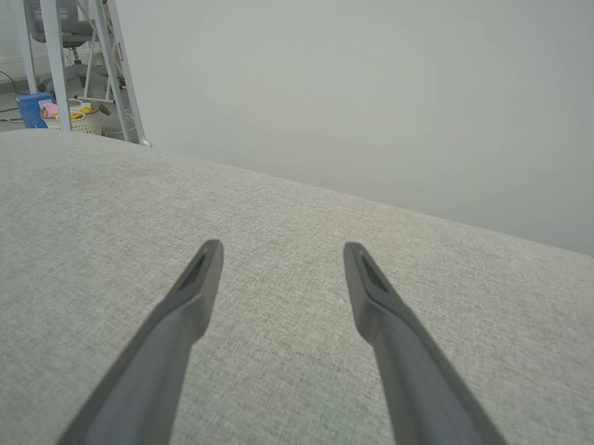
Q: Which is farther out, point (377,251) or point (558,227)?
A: Point (558,227) is farther.
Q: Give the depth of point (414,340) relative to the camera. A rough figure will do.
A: Depth: 7 centimeters.
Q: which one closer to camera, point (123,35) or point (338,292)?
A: I'd say point (338,292).
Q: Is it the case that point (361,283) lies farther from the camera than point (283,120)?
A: no
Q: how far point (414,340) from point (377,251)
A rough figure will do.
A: Roughly 14 centimeters.
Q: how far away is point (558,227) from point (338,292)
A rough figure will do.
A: 39 centimeters or so.
